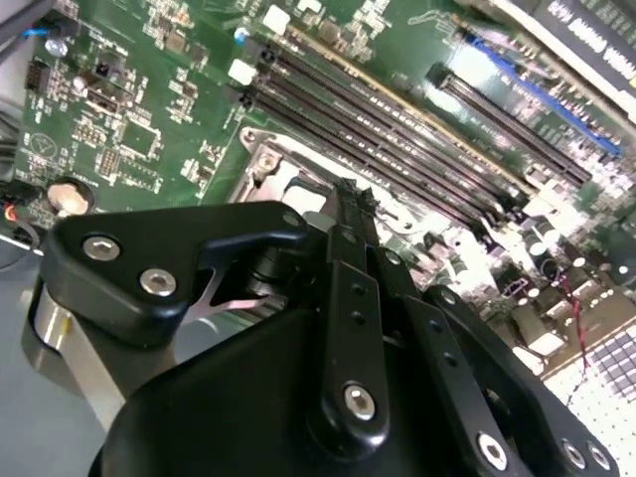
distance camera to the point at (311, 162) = 190 millimetres
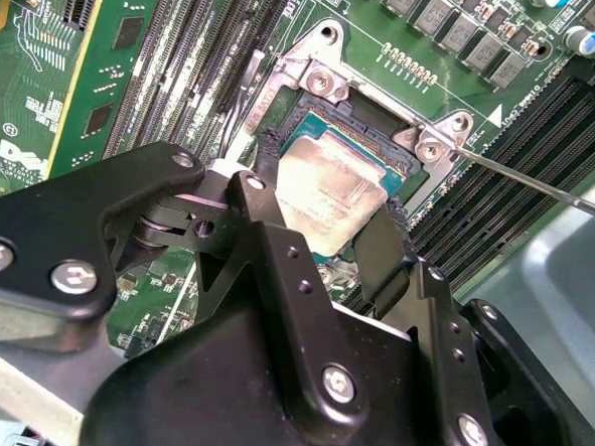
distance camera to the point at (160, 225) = 100 millimetres
